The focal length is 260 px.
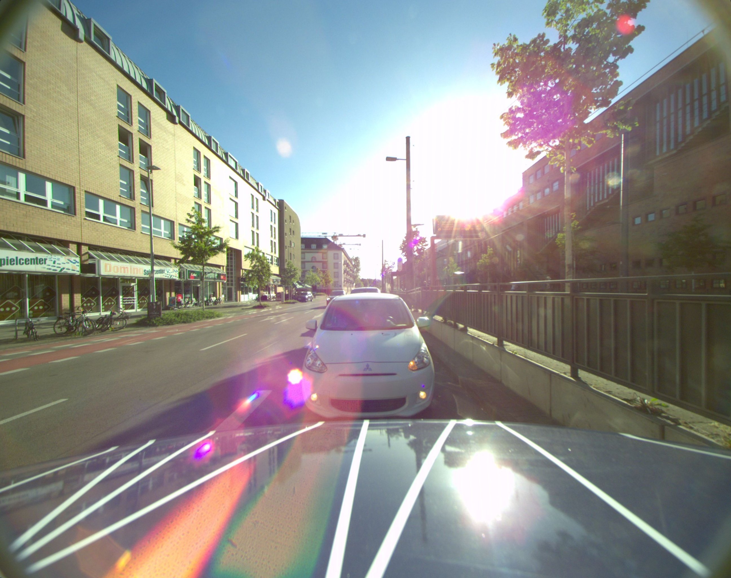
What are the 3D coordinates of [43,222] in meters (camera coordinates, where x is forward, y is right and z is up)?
(13.76, -17.38, 3.73)

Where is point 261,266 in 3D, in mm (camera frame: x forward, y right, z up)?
(27107, -11161, 2700)

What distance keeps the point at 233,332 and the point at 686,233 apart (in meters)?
31.0

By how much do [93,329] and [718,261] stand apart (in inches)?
1717

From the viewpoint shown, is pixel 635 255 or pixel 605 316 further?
pixel 635 255

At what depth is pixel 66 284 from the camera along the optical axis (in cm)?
1539

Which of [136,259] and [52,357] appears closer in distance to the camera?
[52,357]

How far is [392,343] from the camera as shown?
3.46 m

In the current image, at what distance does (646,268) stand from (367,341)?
34.7 metres

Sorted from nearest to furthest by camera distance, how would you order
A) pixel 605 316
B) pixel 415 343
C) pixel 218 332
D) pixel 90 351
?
pixel 605 316 → pixel 415 343 → pixel 90 351 → pixel 218 332

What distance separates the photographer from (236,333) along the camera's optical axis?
36.0 ft

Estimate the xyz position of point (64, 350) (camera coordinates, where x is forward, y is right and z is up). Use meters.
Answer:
(8.45, -9.95, -1.94)

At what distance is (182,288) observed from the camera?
2517cm

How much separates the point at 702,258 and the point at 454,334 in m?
27.1

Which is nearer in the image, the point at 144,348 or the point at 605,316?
the point at 605,316

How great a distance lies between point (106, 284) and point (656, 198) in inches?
1827

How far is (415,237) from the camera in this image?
58.2ft

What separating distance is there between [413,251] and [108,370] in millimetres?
15307

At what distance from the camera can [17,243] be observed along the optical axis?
12961 mm

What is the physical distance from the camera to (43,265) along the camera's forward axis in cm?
1338

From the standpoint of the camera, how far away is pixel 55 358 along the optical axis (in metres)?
7.38

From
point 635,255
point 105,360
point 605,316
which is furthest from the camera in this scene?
point 635,255

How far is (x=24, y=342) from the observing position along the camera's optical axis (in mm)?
9869
